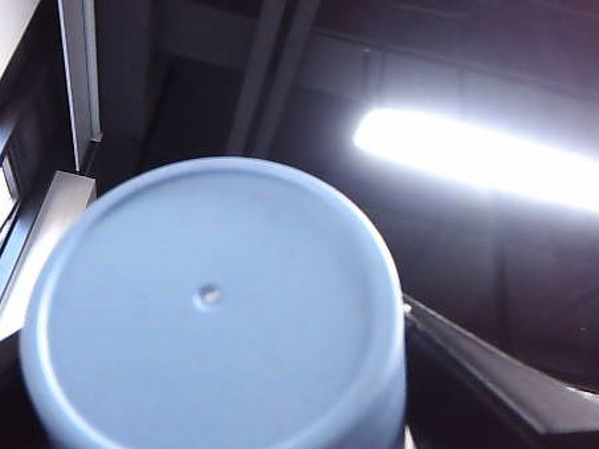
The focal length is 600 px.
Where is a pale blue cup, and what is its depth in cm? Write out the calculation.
Position in the image: (211, 311)
Endpoints: (20, 333), (404, 333)
Size in pixels = 404 - 20 = 384 px
True size: about 5.8 cm
Depth = focal length * true size / size in pixels = 600 * 5.8 / 384 = 9.1 cm
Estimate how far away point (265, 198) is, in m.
0.105
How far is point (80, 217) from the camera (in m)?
0.105
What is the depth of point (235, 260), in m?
0.097
